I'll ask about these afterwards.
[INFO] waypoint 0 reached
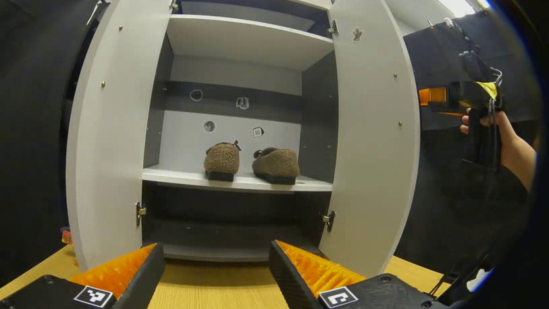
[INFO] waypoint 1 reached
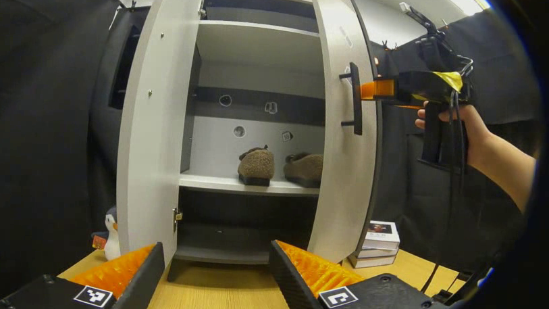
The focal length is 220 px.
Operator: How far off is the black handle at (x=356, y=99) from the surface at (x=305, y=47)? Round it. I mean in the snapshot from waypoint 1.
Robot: about 13 inches
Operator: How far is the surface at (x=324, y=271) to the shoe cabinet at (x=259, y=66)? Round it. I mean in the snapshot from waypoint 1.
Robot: about 29 inches
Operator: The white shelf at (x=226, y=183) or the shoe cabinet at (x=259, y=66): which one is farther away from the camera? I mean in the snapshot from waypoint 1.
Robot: the shoe cabinet
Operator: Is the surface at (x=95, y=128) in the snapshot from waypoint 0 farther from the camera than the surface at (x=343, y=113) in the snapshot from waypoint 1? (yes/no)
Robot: no
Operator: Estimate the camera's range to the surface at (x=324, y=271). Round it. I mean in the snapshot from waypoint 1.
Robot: about 4 inches
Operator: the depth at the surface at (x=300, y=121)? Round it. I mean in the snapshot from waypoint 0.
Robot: about 30 inches
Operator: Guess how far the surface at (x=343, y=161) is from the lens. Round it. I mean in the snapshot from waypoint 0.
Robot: about 19 inches
